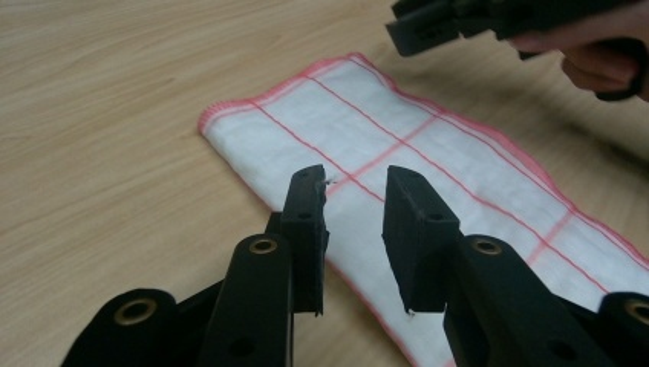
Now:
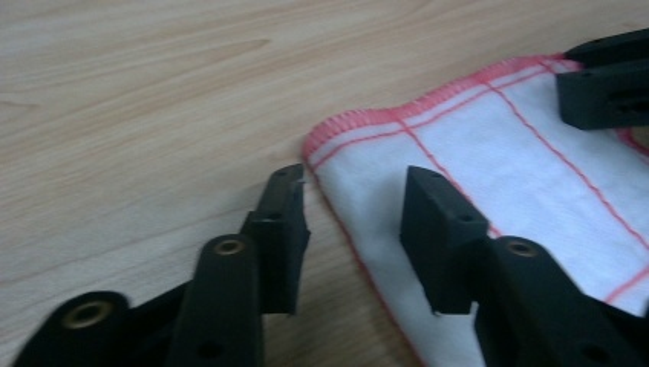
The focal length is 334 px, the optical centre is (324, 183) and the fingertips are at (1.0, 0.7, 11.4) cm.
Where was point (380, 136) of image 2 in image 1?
[239, 112]
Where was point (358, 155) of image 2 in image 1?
[228, 123]
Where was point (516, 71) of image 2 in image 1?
[324, 66]
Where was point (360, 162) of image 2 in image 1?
[231, 127]
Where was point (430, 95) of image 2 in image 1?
[273, 88]
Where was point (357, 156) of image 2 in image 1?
[227, 124]
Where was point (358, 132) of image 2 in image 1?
[226, 111]
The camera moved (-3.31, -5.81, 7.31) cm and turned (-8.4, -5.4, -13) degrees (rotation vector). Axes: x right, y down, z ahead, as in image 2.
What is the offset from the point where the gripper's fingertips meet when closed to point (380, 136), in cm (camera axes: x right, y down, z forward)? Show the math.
In image 1: (239, 112)
Lens distortion: small
Corrected for the turn = (239, 112) rotated by (8.4, 5.4, 13) degrees = (293, 46)
Disparity in y = 46 - 136 = -90 px
Pixels from centre = 46 - 183 = -137 px
Depth = (focal length × move down - pixels from centre × move ahead) / disparity = (334 × (-5.81) - (-137) × 7.31) / (-90) = (-1940.54 - (-1001.47)) / (-90) = -939.07 / (-90) = 10.4 cm
Right of the camera = (x - centre x) × depth / focal length = (380 - 324) × 10.4 / 334 = 1.7 cm
Down from the camera = (y - centre y) × depth / focal length = (136 - 183) × 10.4 / 334 = -1.5 cm
Offset = (right, down, depth) - fingertips = (1.7, -1.5, 10.4) - (1.0, 0.7, 11.4) = (0.7, -2.2, -1.0) cm
Would the fingertips close on that exact spot? no
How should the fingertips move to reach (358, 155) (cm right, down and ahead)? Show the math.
In image 1: (228, 123)
Lens distortion: small
Corrected for the turn = (228, 123) rotated by (8.4, 5.4, 13) degrees = (280, 56)
Disparity in y = 56 - 155 = -99 px
Pixels from centre = 56 - 183 = -127 px
Depth = (focal length × move down - pixels from centre × move ahead) / disparity = (334 × (-5.81) - (-127) × 7.31) / (-99) = (-1940.54 - (-928.37)) / (-99) = -1012.17 / (-99) = 10.2 cm
Right of the camera = (x - centre x) × depth / focal length = (358 - 324) × 10.2 / 334 = 1.0 cm
Down from the camera = (y - centre y) × depth / focal length = (155 - 183) × 10.2 / 334 = -0.9 cm
Offset = (right, down, depth) - fingertips = (1.0, -0.9, 10.2) - (1.0, 0.7, 11.4) = (0.0, -1.6, -1.2) cm
Would the fingertips close on that exact spot? no
